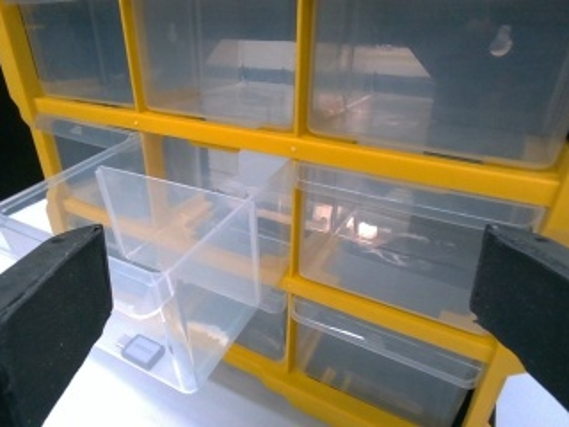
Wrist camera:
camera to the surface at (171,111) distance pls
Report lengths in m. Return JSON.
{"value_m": 0.253}
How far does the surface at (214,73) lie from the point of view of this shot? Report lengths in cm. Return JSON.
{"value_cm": 22.7}
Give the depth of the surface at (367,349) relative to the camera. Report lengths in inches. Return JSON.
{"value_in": 10.3}
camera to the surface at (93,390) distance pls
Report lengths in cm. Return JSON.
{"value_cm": 31.0}
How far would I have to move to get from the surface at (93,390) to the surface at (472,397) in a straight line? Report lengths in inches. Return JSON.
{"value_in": 11.1}
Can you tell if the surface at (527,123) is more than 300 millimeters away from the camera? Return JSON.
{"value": false}
